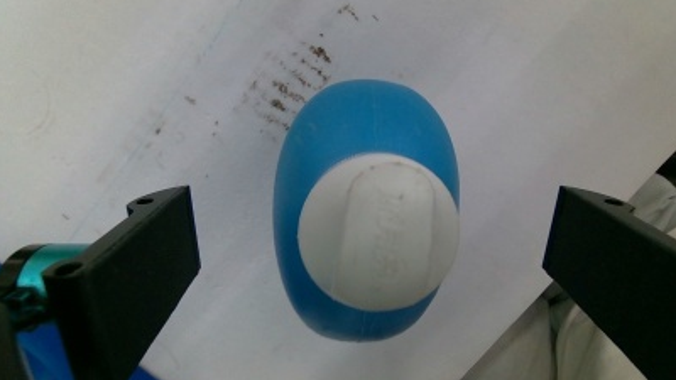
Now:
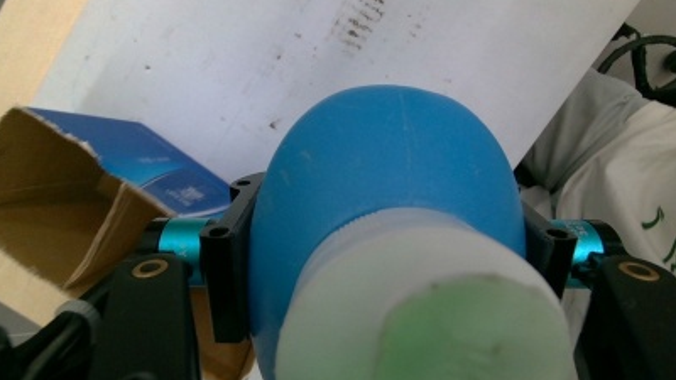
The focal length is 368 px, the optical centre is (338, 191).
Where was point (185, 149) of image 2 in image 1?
[4, 257]
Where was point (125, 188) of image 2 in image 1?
out of view
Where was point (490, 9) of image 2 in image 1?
[499, 87]
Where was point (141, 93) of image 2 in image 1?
out of view
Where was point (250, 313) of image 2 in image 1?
on the gripper
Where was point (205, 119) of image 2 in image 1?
[38, 214]
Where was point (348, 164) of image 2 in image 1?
moved
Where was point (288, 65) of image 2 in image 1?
[172, 144]
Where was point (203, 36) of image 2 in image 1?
[37, 86]
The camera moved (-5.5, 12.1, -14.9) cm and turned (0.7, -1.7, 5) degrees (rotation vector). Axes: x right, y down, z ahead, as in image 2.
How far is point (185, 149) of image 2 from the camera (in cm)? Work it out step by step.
Same point in image 1: (4, 257)
Lens distortion: small
With the camera's turn undone = (4, 257) rotated by (-0.7, 1.7, -5) degrees = (29, 288)
Shift in x = 29 - 185 = -156 px
Pixels from centre = 29 - 338 = -309 px
Depth = (focal length * move right - pixels from centre * move ahead) / shift = (368 * (-5.5) - (-309) * (-14.9)) / (-156) = (-2024 - 4604.1) / (-156) = -6628.1 / (-156) = 42.5 cm
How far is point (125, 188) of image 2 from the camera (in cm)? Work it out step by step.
Same point in image 1: out of view, so can't triangulate
Estimated depth: about 26.5 cm
